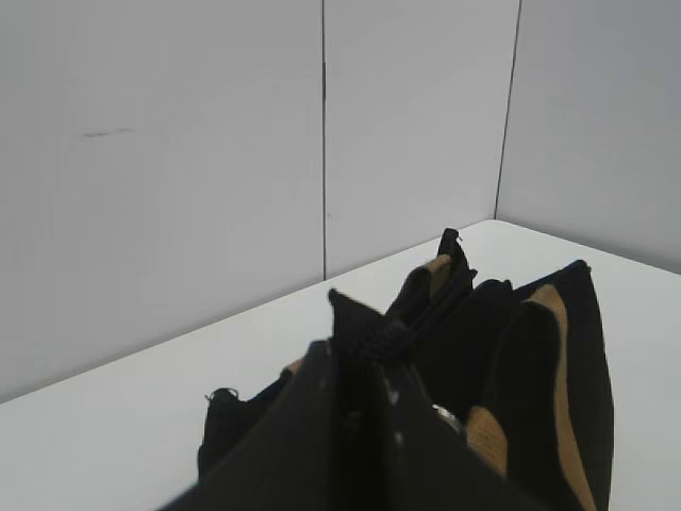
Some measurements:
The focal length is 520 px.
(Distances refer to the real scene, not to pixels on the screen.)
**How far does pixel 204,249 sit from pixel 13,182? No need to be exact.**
Around 192 mm.

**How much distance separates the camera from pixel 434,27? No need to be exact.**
Around 704 mm.

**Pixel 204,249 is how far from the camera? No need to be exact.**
Around 576 mm.

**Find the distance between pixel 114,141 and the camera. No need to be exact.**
Around 482 mm.

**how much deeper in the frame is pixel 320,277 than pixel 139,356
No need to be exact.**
Around 168 mm.

